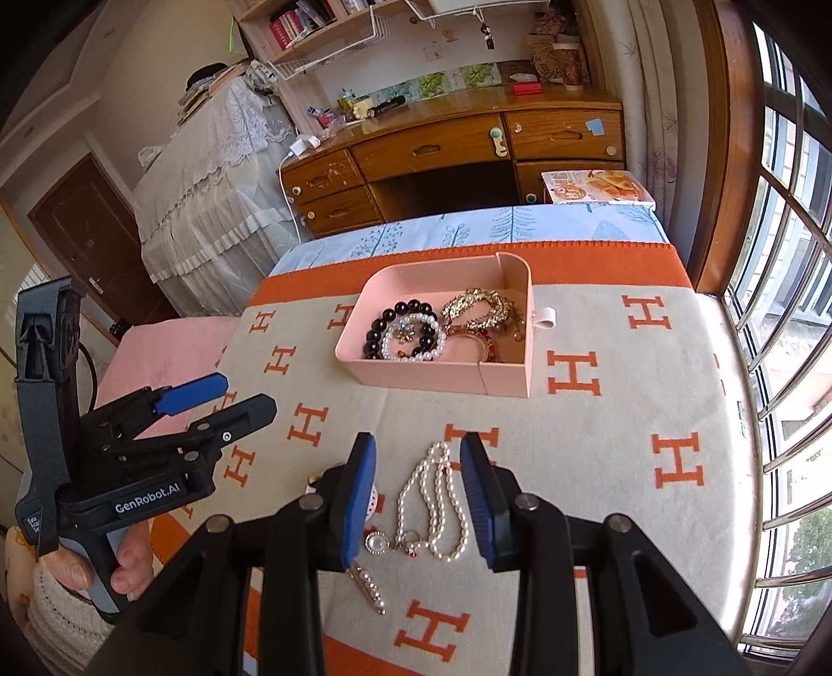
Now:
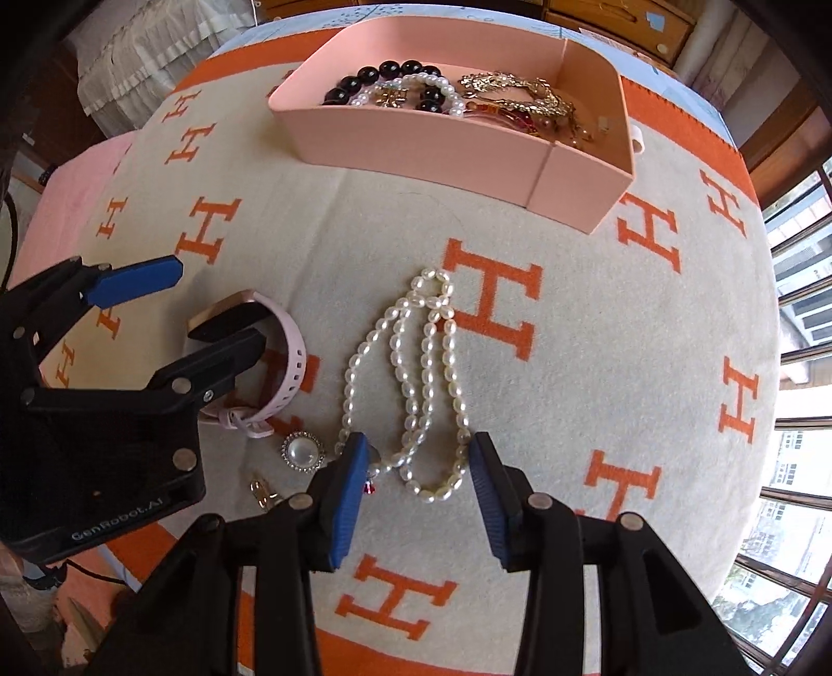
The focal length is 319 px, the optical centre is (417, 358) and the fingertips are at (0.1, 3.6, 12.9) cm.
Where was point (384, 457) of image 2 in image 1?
[421, 540]
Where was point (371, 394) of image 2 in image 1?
[412, 509]
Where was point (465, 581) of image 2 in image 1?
[475, 613]
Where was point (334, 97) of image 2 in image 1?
[372, 337]
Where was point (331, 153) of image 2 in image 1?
[377, 380]
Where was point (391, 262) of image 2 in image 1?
[417, 441]
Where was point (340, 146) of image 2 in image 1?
[382, 376]
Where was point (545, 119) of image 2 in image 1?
[495, 326]
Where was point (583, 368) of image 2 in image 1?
[529, 478]
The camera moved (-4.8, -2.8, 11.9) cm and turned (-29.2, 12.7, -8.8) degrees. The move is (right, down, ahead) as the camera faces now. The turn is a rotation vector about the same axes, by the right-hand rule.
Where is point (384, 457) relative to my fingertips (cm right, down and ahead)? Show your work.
In image 1: (421, 540)
Lens distortion: too large to triangulate
Depth ~ 12.9 cm
Right of the camera ~ -1.4 cm
Down from the camera ~ 4.2 cm
From the fingertips = (right, down, depth) - fingertips = (-1.4, 4.2, 12.9) - (0.1, 3.6, 12.9) = (-1.5, 0.6, 0.0) cm
Would the fingertips close on that exact spot? yes
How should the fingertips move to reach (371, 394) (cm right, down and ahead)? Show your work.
In image 1: (412, 509)
Lens distortion: too large to triangulate
Depth ~ 13.3 cm
Right of the camera = (x - centre x) * depth / focal length = (371 - 417) * 13.3 / 319 = -1.9 cm
Down from the camera = (y - centre y) * depth / focal length = (394 - 358) * 13.3 / 319 = 1.5 cm
From the fingertips = (right, down, depth) - fingertips = (-1.9, 1.5, 13.3) - (0.1, 3.6, 12.9) = (-2.0, -2.1, 0.4) cm
Would the fingertips close on that exact spot? no
